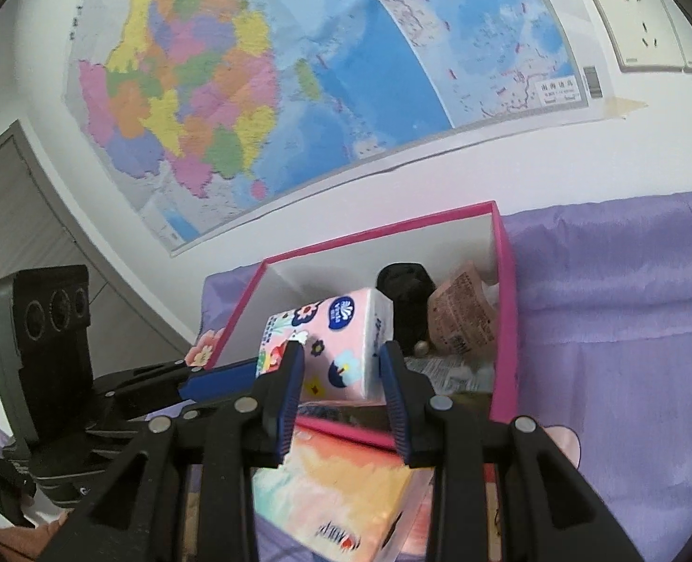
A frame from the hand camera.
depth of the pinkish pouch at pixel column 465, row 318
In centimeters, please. 20.7
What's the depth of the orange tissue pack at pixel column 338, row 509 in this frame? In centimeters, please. 14.4
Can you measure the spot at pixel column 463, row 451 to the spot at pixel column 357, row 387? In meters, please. 0.059
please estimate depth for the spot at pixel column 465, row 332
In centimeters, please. 20.8
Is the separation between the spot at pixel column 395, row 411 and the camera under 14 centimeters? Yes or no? yes
